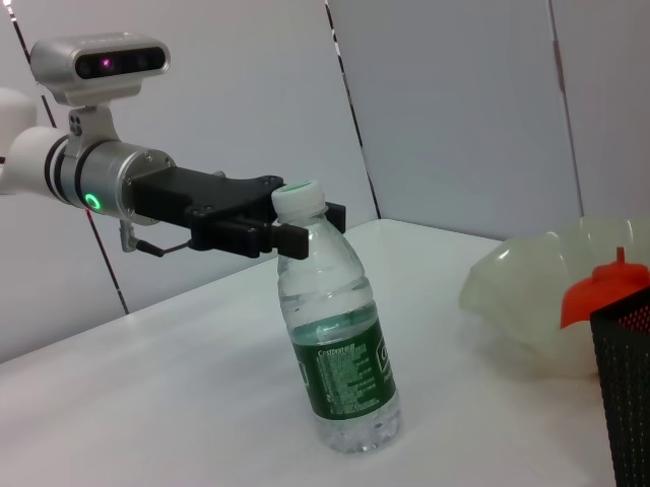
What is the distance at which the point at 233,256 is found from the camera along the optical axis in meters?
0.89

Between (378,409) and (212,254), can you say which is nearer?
(378,409)

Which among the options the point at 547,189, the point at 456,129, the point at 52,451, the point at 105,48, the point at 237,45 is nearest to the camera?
the point at 105,48

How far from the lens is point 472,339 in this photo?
514 millimetres

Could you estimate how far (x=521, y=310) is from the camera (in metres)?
0.51

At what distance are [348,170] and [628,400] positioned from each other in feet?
2.30

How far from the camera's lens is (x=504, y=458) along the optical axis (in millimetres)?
365

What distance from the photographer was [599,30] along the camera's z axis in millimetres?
519

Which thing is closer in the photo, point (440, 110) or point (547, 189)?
point (547, 189)

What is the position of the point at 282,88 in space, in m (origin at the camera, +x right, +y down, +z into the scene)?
(-0.069, -0.222, 0.875)

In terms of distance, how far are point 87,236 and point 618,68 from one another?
64.0cm

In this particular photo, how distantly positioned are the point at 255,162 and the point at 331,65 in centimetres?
18.2

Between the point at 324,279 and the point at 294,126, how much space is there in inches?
21.50

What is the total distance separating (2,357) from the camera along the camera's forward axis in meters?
0.78

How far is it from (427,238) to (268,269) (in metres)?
0.23

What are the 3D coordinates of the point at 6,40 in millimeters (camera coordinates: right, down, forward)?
(-382, -241, 728)

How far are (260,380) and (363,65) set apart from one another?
50.2cm

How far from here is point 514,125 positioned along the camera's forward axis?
0.65 m

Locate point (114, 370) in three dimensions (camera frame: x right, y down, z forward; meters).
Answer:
(-0.228, 0.132, 0.649)

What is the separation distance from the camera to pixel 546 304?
518mm

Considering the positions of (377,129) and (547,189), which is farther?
(377,129)

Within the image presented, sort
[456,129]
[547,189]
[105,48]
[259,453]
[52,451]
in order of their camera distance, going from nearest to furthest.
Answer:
[105,48] → [259,453] → [52,451] → [547,189] → [456,129]

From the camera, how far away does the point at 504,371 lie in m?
0.46
